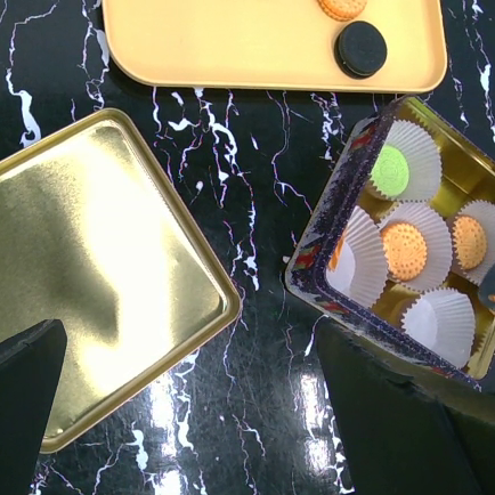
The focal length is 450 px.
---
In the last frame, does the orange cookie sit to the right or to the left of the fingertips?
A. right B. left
A
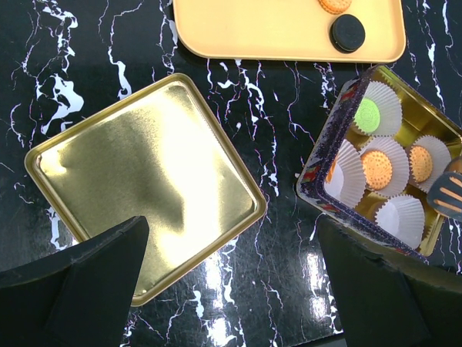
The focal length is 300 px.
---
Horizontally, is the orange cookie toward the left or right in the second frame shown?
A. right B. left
A
